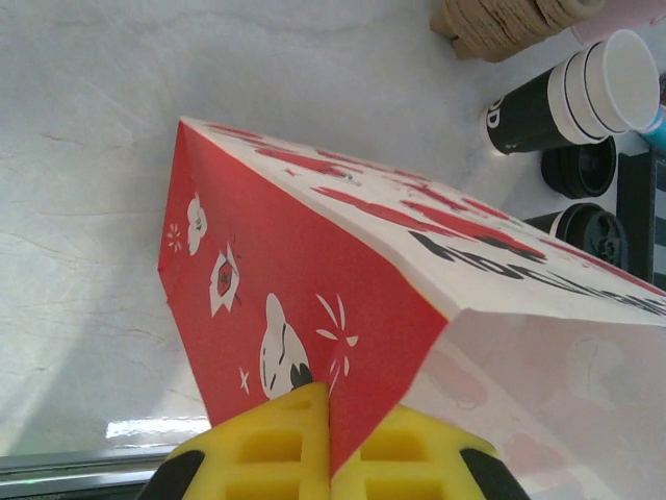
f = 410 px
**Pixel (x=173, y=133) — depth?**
Around 31.6 centimetres.

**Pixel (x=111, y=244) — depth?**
Around 29.3 centimetres.

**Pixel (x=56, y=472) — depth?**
Around 27.2 centimetres.

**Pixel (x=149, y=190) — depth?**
Around 30.7 centimetres.

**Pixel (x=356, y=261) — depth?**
Around 7.4 centimetres.

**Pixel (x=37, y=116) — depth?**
Around 27.6 centimetres.

